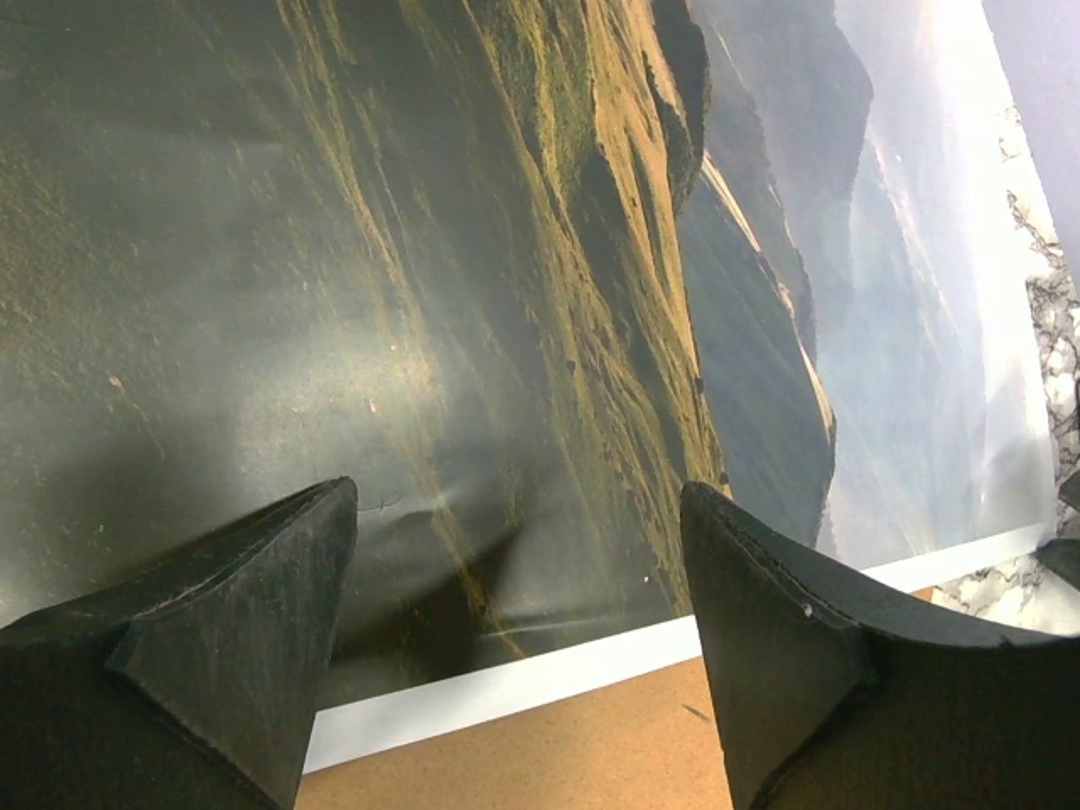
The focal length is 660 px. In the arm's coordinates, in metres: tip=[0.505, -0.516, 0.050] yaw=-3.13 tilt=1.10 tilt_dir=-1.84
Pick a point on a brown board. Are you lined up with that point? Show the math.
Brown board: at (556, 760)
Spot straight below the gripper: (479, 499)
Error right in the image ~ 0.024 m
Error up in the image ~ -0.066 m
Image right, in the arm's axes = (cos(yaw), sin(yaw)) = (cos(-3.13), sin(-3.13)) = (-1.000, -0.012)
Image up, in the arm's axes = (-sin(yaw), cos(yaw)) = (0.012, -1.000)
Move = error right * image right + error up * image up = 0.024 * (-1.000, -0.012) + (-0.066) * (0.012, -1.000) = (-0.025, 0.066) m
New position = tip + move = (0.505, -0.516) + (-0.025, 0.066) = (0.480, -0.450) m
Length of the move = sqrt((-0.025)**2 + 0.066**2) = 0.071 m
Lined up (within 0.02 m)? 0.071 >= 0.02, so no
